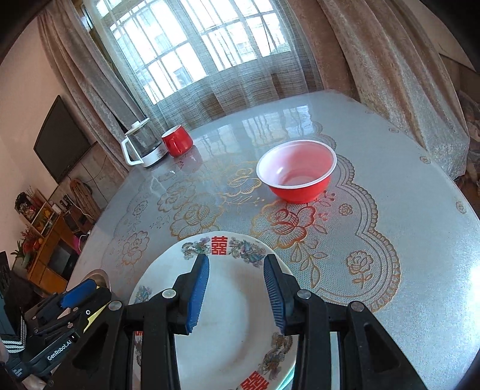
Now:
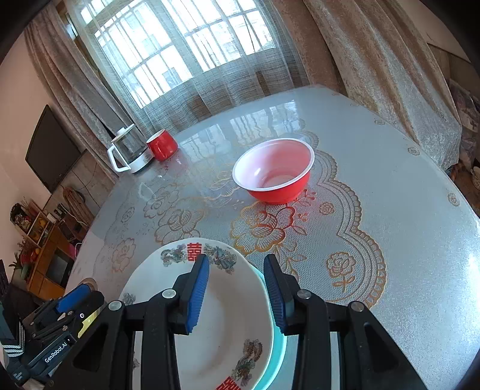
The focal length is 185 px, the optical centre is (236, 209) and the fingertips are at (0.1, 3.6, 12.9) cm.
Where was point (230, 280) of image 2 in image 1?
[256, 274]
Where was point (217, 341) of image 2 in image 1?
[241, 335]
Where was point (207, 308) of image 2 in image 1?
[229, 303]
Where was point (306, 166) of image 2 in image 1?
[329, 168]
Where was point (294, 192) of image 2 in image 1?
[316, 192]
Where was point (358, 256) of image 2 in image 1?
[375, 256]
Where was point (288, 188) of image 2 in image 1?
[311, 187]
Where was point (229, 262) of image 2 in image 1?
[257, 256]
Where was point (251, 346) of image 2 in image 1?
[281, 338]
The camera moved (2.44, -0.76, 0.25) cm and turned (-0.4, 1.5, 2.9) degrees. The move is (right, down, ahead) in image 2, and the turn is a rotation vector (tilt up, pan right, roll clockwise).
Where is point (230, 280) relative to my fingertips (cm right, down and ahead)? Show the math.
Same point in image 1: (256, 274)
Lens distortion: too large to triangulate
Depth ~ 16.3 cm
Right of the camera ~ -0.6 cm
Down from the camera ~ 6.6 cm
From the fingertips = (right, down, depth) - fingertips = (-0.6, 6.6, 16.3) - (0.1, 3.6, 12.9) = (-0.7, 3.0, 3.4) cm
Between the fingers? no
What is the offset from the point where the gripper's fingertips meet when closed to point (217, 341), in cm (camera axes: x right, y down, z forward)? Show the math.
Same point in image 1: (241, 335)
Lens distortion: too large to triangulate
Depth ~ 14.5 cm
Right of the camera ~ -1.8 cm
Down from the camera ~ 12.7 cm
From the fingertips = (right, down, depth) - fingertips = (-1.8, 12.7, 14.5) - (0.1, 3.6, 12.9) = (-1.9, 9.1, 1.6) cm
Between the fingers? no
